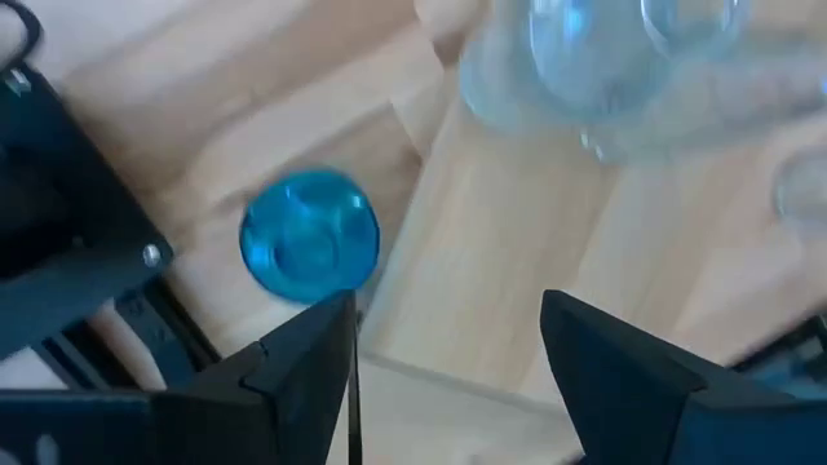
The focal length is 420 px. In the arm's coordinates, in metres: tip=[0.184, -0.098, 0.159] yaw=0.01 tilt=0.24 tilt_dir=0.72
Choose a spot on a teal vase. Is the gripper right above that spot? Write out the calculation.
Teal vase: pixel (310, 238)
Where the gripper would land: (383, 216)
Error right in the picture: about -0.041 m
Error up in the picture: about 0.006 m (measured parallel to the ground, though from here the point appears below the landing spot)
Picture right, in the arm's axes = (cos(yaw), sin(yaw)) = (cos(0.01), sin(0.01)) = (1.000, 0.010)
Picture up, in the arm's axes = (-sin(yaw), cos(yaw)) = (-0.010, 1.000)
Move = error right * picture right + error up * picture up = -0.041 * (1.000, 0.010) + 0.006 * (-0.010, 1.000) = (-0.041, 0.006) m
Target = tip + move = (0.184, -0.098) + (-0.041, 0.006) = (0.143, -0.092) m
Distance to move = sqrt((-0.041)^2 + 0.006^2) = 0.041 m
Lined up (within 0.02 m)? 0.041 >= 0.02, so no
